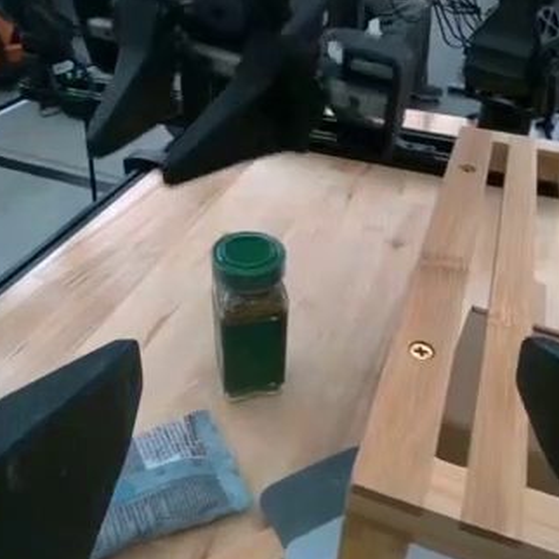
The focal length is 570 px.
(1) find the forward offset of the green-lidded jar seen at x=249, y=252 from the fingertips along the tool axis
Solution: around 220 mm
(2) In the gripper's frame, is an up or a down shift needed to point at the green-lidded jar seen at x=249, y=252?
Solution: down
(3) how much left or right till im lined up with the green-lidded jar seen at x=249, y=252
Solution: 28 mm to the left
